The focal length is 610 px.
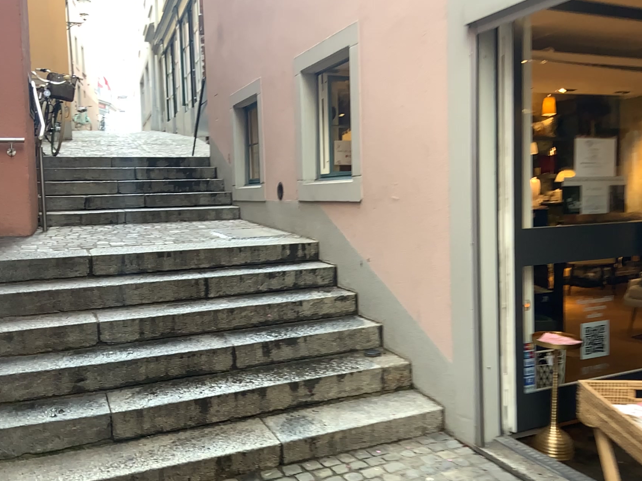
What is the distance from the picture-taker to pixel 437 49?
3.34m

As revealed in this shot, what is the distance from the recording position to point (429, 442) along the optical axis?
3297mm

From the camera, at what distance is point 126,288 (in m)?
4.11

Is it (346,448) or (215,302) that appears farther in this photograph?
(215,302)

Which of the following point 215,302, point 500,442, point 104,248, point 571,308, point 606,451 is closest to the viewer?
point 606,451

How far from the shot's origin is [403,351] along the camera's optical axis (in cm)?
385

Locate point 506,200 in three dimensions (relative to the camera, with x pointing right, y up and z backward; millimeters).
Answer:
(975, 212, -3200)

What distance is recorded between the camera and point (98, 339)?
3629 mm

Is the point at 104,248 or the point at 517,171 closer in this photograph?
the point at 517,171

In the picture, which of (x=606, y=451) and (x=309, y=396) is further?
(x=309, y=396)

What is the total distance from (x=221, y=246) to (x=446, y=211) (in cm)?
207

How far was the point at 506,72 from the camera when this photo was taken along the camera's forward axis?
316cm

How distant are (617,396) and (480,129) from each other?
1591mm

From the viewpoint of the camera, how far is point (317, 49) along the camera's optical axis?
15.2 ft

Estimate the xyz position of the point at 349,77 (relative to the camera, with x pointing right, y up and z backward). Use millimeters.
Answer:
(207, 1191, -4415)

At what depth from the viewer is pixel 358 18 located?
13.5 ft

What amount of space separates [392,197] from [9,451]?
8.21 feet

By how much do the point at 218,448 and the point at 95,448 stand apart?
594mm

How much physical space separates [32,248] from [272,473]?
2.48m

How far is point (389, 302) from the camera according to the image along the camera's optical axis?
3964mm

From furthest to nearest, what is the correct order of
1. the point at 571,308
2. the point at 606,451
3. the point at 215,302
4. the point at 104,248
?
the point at 104,248
the point at 215,302
the point at 571,308
the point at 606,451

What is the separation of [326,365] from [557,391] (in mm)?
1300

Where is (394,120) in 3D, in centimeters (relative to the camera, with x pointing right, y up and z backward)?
(46, 75, -378)
